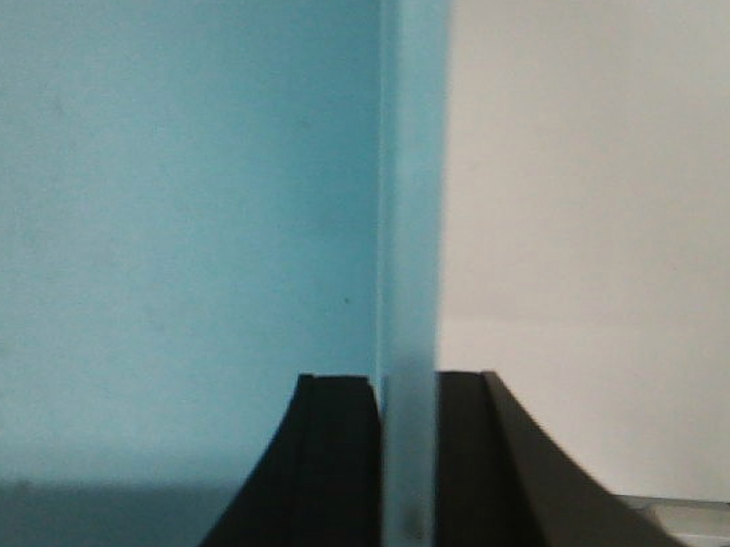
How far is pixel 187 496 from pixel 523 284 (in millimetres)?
196

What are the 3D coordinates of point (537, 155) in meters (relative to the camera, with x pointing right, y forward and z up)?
(0.086, 0.325, 0.059)

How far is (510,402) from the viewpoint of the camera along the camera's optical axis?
0.100 metres

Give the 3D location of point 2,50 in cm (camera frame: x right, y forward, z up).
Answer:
(-10.2, 18.7, 6.3)

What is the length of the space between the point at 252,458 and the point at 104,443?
44 millimetres

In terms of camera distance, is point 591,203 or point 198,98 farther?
point 591,203

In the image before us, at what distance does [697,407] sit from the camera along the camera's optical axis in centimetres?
34.1

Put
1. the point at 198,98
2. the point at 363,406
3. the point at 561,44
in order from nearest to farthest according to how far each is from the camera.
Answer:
the point at 363,406, the point at 198,98, the point at 561,44

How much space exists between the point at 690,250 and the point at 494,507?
292mm

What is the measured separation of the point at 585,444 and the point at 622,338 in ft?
0.191

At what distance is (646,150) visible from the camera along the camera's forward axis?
0.320 meters

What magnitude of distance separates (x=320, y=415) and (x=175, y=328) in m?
0.107

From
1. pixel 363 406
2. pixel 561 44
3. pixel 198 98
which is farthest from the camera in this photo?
pixel 561 44

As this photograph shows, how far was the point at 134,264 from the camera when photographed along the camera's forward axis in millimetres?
189

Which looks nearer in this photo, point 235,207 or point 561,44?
point 235,207

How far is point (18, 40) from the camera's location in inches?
7.37

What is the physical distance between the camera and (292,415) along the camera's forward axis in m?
0.098

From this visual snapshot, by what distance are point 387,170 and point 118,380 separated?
10.1cm

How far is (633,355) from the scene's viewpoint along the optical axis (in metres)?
0.339

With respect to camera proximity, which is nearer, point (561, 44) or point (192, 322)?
point (192, 322)

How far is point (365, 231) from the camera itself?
20.2cm

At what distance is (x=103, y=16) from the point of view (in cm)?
18.4

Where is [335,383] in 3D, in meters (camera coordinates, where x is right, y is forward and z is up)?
(-0.005, 0.107, -0.018)
